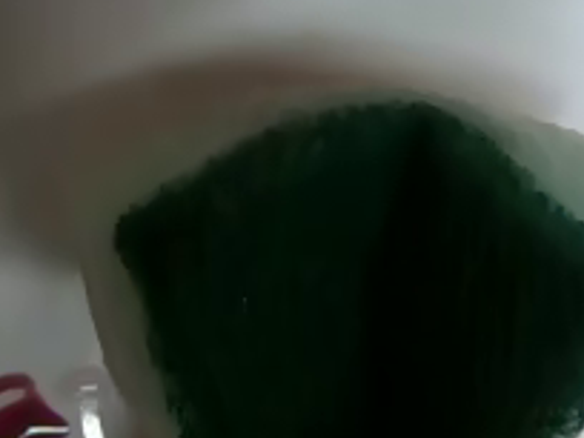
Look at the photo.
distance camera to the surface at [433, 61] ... 11 cm
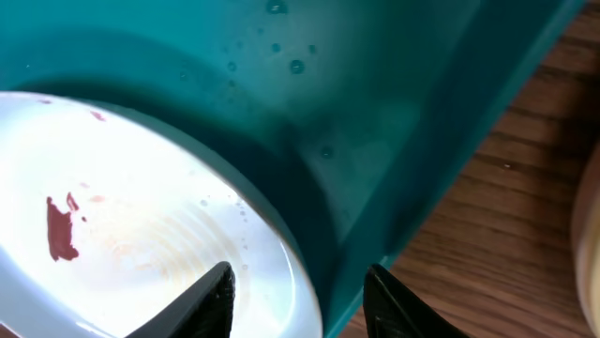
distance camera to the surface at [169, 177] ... 12 cm
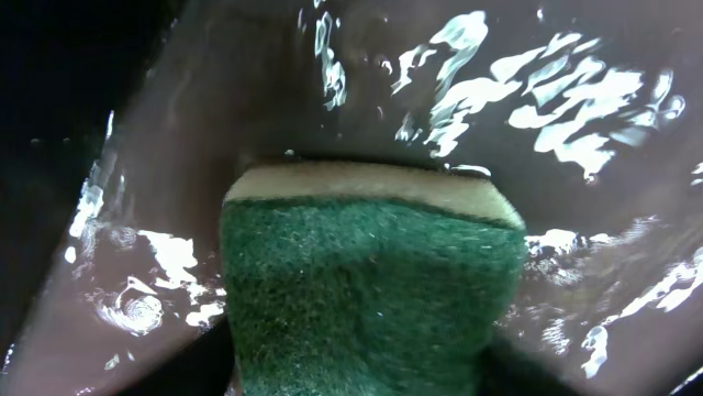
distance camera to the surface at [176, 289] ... 10 cm
